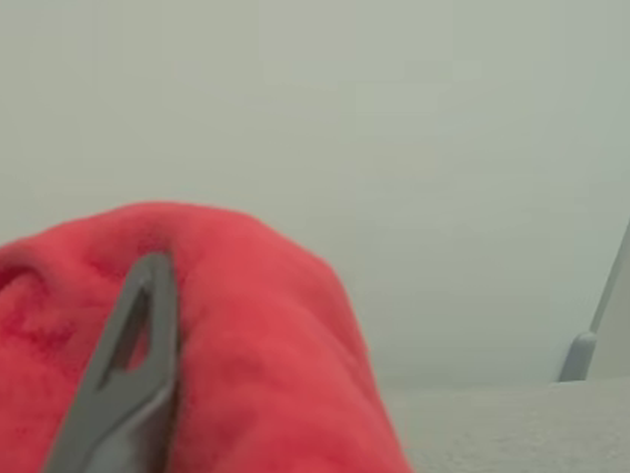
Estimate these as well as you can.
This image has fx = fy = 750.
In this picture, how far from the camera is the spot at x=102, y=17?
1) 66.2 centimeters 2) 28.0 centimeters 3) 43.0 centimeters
1

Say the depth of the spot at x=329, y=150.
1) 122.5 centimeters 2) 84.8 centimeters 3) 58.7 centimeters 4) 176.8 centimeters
2

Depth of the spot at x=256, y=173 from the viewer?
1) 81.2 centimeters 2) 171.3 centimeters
1

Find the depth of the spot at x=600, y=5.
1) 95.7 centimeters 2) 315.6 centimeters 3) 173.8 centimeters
1

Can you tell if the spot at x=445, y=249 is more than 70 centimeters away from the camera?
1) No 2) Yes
2

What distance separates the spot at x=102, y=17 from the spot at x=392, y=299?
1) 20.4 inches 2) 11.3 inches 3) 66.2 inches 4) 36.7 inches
1

